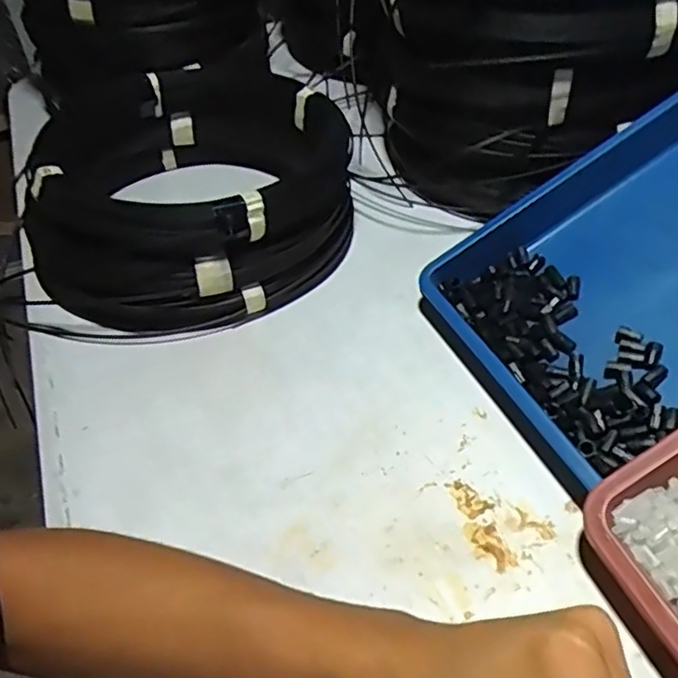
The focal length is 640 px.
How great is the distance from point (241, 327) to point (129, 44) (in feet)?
1.095

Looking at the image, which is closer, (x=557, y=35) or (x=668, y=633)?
(x=668, y=633)

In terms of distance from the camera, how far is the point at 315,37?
0.820 m

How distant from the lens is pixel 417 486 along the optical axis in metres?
0.411

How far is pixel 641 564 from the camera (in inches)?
13.16

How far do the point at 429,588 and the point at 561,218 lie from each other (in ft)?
1.046

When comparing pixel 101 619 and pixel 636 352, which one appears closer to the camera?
pixel 101 619

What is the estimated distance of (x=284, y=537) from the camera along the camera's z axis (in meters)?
0.391

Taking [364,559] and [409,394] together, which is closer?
[364,559]

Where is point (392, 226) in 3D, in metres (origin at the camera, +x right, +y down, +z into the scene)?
(0.051, -0.109, 0.620)

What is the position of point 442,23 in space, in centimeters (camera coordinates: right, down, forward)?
(8.5, -25.8, 52.5)

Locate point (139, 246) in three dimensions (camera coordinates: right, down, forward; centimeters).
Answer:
(-14.7, -6.8, 47.3)

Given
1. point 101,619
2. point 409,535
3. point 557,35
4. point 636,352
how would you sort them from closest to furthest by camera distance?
point 101,619
point 409,535
point 636,352
point 557,35

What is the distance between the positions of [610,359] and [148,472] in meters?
0.322

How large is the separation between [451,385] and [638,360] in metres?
0.126

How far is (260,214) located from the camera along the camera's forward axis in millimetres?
468

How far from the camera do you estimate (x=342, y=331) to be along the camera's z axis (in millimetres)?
510

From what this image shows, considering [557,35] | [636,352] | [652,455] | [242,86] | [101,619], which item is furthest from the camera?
[242,86]

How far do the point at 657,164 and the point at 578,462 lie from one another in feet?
0.906

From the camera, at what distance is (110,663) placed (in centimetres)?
29.3

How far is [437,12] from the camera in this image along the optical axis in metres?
0.522

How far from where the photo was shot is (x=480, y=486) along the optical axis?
0.408 metres

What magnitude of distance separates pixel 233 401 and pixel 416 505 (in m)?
0.152
